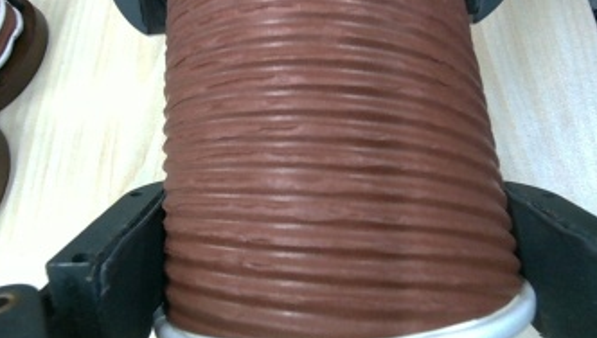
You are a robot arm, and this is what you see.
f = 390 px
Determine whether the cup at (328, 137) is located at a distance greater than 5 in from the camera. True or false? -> false
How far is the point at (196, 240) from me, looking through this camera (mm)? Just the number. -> 63
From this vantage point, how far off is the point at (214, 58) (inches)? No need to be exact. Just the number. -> 3
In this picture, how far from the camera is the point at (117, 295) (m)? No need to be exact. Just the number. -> 0.06
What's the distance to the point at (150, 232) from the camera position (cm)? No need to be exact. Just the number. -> 7
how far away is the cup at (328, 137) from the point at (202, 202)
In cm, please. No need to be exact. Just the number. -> 2
